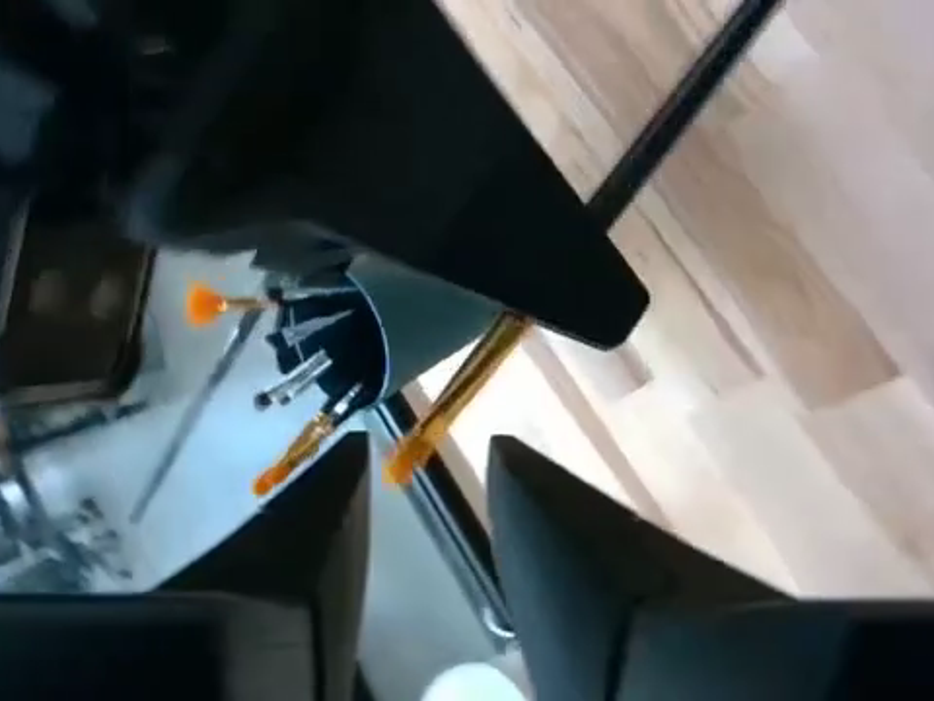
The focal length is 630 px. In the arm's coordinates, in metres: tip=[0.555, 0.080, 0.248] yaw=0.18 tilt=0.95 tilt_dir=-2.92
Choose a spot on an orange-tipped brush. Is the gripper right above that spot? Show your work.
Orange-tipped brush: at (211, 304)
Going straight down, the gripper lands at: (902, 276)
Offset right in the picture ≈ -0.239 m
Offset up in the picture ≈ -0.039 m
Picture right, in the arm's axes = (cos(yaw), sin(yaw)) = (cos(0.18), sin(0.18)) = (0.984, 0.179)
Picture up, in the arm's axes = (-sin(yaw), cos(yaw)) = (-0.179, 0.984)
Move = offset right · picture right + offset up · picture up = -0.239 · (0.984, 0.179) + (-0.039) · (-0.179, 0.984) = (-0.228, -0.081) m
Target = tip + move = (0.555, 0.080) + (-0.228, -0.081) = (0.327, -0.001) m
Distance to move = √((-0.228)² + (-0.081)²) = 0.242 m
Lined up (within 0.02 m)? 0.242 ≥ 0.02, so no
